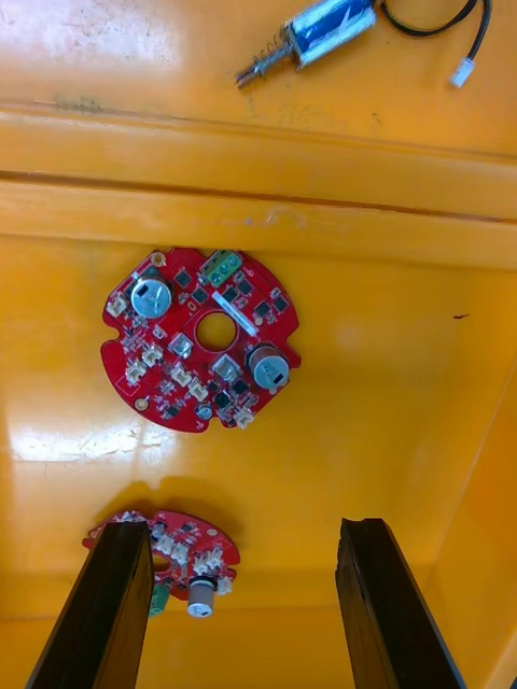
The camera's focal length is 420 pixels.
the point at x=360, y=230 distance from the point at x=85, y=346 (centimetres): 14.1
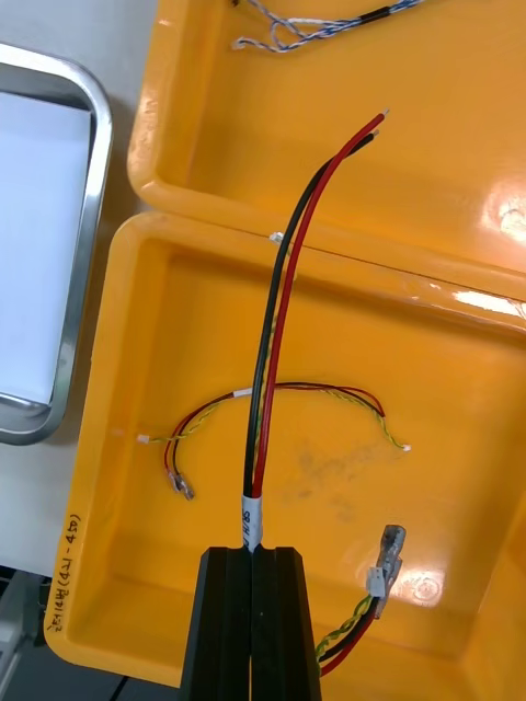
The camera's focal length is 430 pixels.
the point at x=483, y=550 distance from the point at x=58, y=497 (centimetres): 34.3
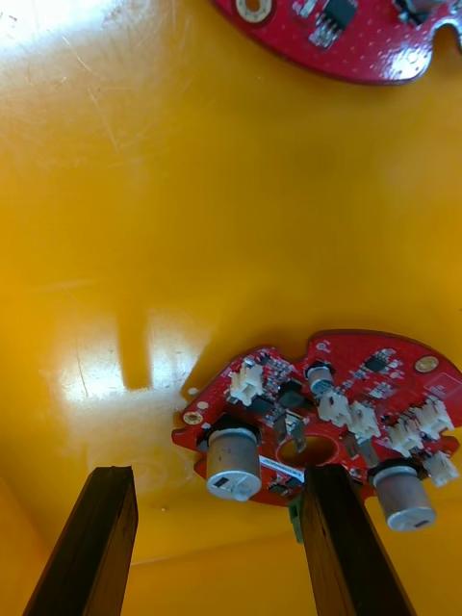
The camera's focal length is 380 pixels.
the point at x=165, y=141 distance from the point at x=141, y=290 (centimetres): 3.9
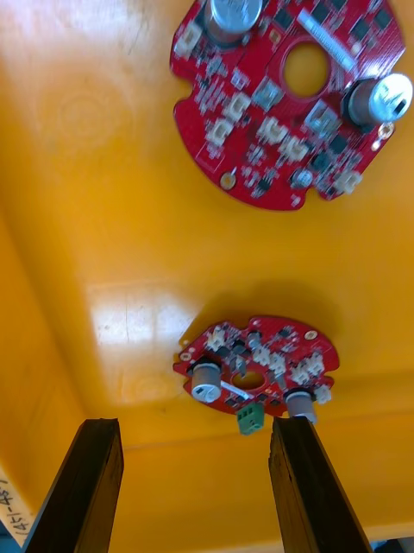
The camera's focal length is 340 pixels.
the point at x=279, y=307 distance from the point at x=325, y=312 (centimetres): 2.8
